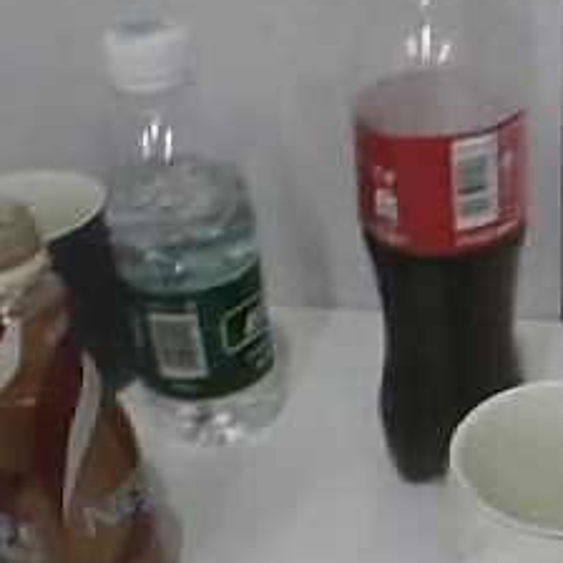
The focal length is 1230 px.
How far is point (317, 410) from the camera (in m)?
0.537
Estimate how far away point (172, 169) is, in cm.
46.9
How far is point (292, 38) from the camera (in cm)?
53.4
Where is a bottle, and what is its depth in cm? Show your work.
Position in the image: (182, 222)
Opposite edges: (142, 21), (226, 442)
Apparent size = √((226 − 142)² + (442 − 21)²) = 429 px
Physical size ≈ 17.0 cm
Distance = focal length × physical size / apparent size = 1230 × 17.0 / 429 = 48.7 cm
